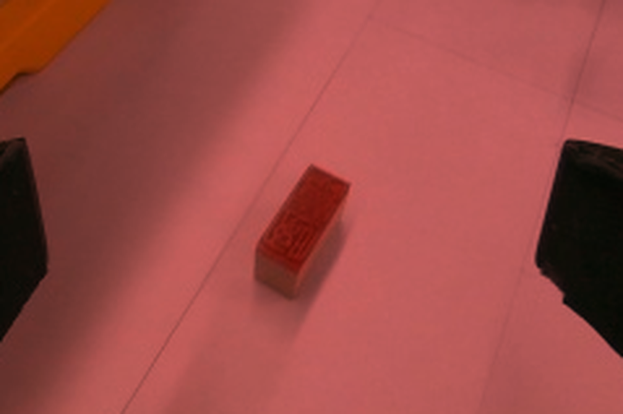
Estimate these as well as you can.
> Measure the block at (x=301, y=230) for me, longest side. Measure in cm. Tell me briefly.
4.1 centimeters, roughly.
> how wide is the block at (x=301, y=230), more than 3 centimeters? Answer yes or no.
No.
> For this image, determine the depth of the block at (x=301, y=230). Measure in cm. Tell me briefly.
It's roughly 17.0 centimeters from the lens.
